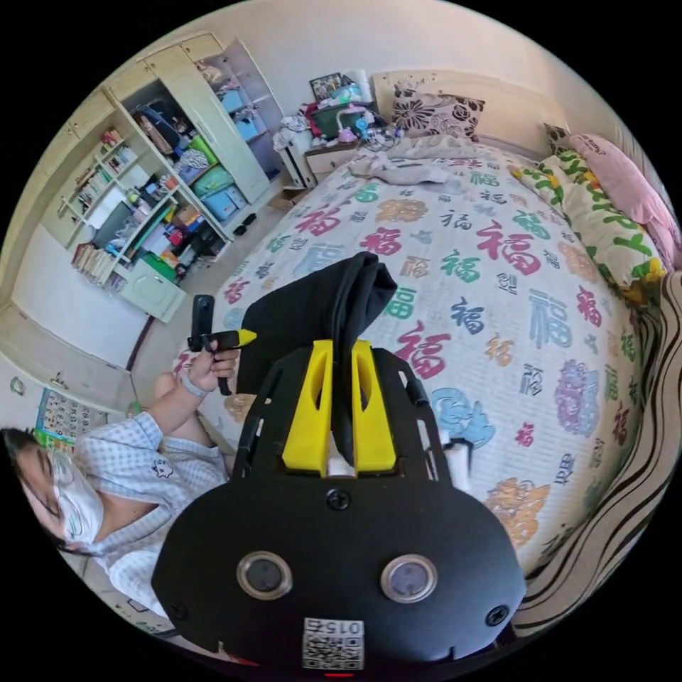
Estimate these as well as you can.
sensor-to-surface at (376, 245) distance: 0.54 m.
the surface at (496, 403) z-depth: 0.30 m.
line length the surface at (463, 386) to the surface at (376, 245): 0.44 m.
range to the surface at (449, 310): 0.40 m.
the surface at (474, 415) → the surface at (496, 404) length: 0.05 m.
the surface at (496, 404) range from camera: 0.30 m.
